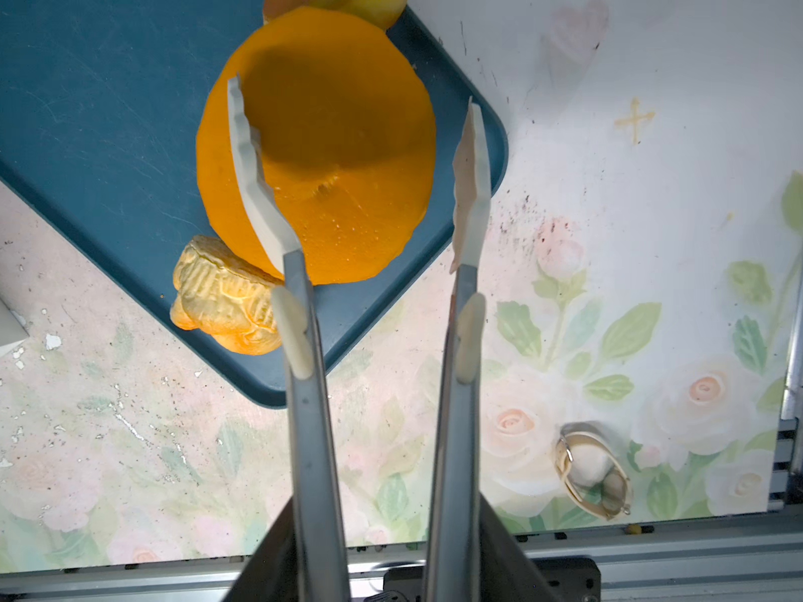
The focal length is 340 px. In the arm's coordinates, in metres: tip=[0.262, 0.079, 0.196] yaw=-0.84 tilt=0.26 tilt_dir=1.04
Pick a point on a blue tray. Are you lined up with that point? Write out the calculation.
Blue tray: at (67, 89)
Going straight down, the gripper lands at: (396, 329)
Offset right in the image ≈ -0.232 m
Offset up in the image ≈ 0.165 m
Image right, in the arm's axes = (cos(yaw), sin(yaw)) = (cos(-0.84), sin(-0.84)) = (0.667, -0.745)
Image up, in the arm's axes = (-sin(yaw), cos(yaw)) = (0.745, 0.667)
Move = offset right * image right + offset up * image up = -0.232 * (0.667, -0.745) + 0.165 * (0.745, 0.667) = (-0.032, 0.283) m
Target = tip + move = (0.262, 0.079) + (-0.032, 0.283) = (0.230, 0.362) m
Length of the move = sqrt((-0.032)^2 + 0.283^2) = 0.285 m
Lined up (within 0.02 m)? 0.285 >= 0.02, so no
